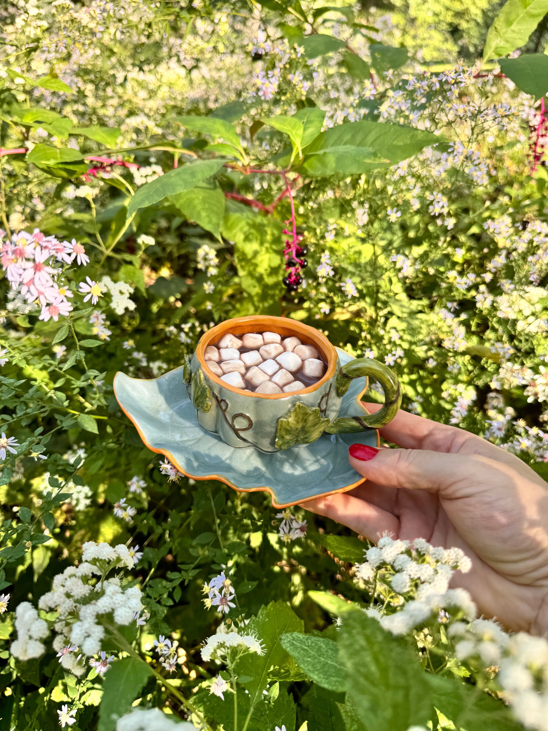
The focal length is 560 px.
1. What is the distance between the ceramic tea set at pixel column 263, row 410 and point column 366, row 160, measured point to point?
155 mm
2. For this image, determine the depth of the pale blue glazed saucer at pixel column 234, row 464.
297 mm
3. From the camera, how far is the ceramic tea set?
276 mm
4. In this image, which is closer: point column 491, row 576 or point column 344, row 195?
point column 491, row 576
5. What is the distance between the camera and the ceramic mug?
274 mm
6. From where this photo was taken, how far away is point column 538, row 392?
340 mm
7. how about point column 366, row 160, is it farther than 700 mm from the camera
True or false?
false
